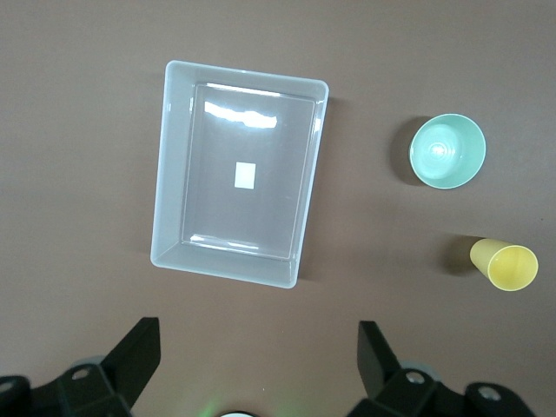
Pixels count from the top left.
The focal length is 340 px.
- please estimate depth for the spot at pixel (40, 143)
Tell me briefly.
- I'd estimate 62.6 cm.
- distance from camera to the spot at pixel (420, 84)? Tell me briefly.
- Its depth is about 56.8 cm.
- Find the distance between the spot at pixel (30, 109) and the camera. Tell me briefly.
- The spot at pixel (30, 109) sits about 61.5 cm away.
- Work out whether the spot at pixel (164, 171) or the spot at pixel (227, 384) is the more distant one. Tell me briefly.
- The spot at pixel (227, 384), it's more distant.
